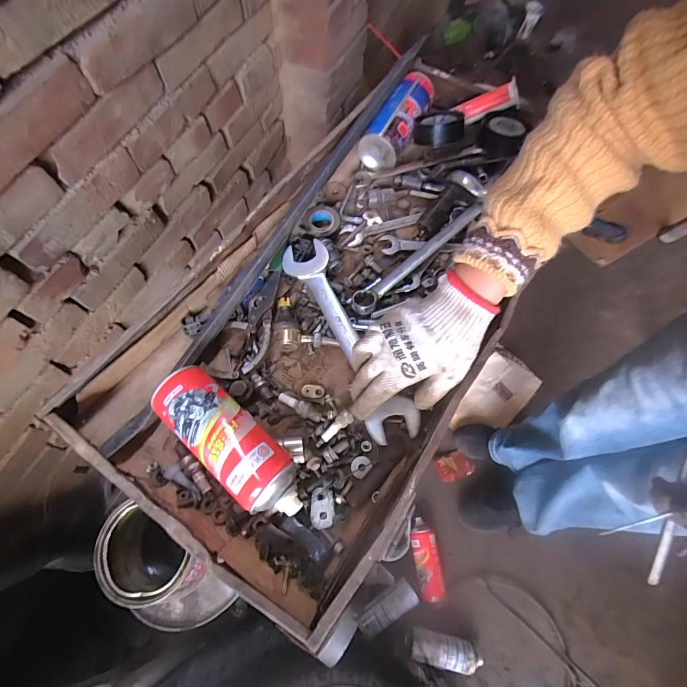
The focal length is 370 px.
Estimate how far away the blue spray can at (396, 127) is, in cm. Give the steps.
Edge pixels: (424, 74), (367, 169)
Physical size ≈ 17.6 cm
Size in the image = √((424 - 367)² + (169 - 74)²) = 111 px
Distance = focal length · physical size / size in the image = 370 · 17.6 / 111 = 58.7 cm
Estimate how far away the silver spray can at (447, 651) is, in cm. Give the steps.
Edge pixels: (411, 643), (483, 662)
Physical size ≈ 17.9 cm
Size in the image = √((483 - 411)² + (662 - 643)²) = 74 px
Distance = focal length · physical size / size in the image = 370 · 17.9 / 74 = 89.5 cm
